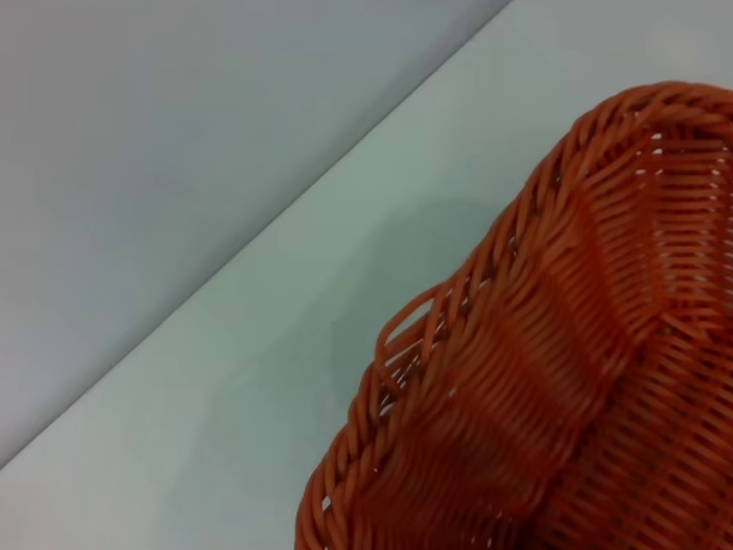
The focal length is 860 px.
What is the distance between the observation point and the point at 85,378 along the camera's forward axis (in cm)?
39.1

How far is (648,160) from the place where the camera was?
0.919 ft

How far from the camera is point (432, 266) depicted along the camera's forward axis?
0.37 metres

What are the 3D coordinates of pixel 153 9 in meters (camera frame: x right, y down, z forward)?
(-0.076, -0.095, 0.309)

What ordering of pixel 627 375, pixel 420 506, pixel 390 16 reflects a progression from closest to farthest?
1. pixel 420 506
2. pixel 627 375
3. pixel 390 16

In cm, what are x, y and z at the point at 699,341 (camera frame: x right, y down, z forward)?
(11.8, 2.4, 31.4)

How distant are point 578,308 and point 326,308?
11.7 centimetres

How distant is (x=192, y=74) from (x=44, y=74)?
0.06 metres

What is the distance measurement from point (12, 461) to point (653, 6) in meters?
0.35

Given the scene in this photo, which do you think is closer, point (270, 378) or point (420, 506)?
point (420, 506)

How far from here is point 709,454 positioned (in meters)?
0.29

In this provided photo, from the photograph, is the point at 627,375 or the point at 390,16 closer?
the point at 627,375

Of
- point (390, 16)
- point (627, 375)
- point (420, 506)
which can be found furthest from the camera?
point (390, 16)

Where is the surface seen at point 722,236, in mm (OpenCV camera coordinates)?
(118, -12, 295)

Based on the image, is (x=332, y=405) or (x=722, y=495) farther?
(x=332, y=405)

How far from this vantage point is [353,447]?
242 millimetres

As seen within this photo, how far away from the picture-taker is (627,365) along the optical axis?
31.6 centimetres

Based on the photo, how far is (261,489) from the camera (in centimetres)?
33.5

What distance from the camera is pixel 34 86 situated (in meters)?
0.29

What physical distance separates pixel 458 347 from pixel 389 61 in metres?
0.19

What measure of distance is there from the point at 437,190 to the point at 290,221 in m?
0.07

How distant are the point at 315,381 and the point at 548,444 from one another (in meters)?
0.10

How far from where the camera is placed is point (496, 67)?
0.41 m
